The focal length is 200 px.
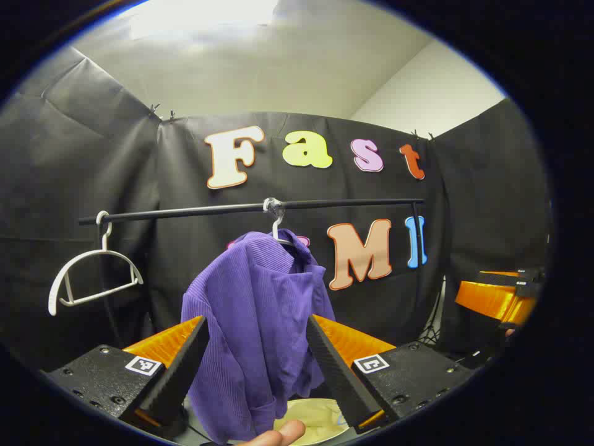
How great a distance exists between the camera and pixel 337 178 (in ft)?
2.743

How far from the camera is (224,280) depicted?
0.223 meters

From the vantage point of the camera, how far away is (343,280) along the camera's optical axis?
732 millimetres

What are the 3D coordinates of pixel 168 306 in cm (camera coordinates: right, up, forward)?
(-43.9, -34.3, 53.4)

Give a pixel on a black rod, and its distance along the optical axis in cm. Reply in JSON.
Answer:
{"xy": [208, 211], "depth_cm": 31.9}

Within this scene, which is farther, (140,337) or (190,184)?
(190,184)

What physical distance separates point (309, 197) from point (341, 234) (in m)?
0.206

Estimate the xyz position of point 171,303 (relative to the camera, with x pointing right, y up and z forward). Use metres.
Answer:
(-0.430, -0.331, 0.540)

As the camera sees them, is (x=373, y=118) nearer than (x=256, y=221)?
No

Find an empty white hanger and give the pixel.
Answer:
(93,275)

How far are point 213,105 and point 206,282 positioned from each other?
197.8 cm

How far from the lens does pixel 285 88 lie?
145.8 centimetres

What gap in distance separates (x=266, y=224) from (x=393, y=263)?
58.9cm

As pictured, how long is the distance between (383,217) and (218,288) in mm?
788

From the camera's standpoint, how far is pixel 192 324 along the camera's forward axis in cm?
11.1

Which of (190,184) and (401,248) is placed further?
(401,248)

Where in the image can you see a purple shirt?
(257,322)

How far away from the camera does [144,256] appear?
1.748 feet

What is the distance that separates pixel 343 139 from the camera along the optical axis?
2.995 ft

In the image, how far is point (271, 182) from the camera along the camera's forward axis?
2.490 ft
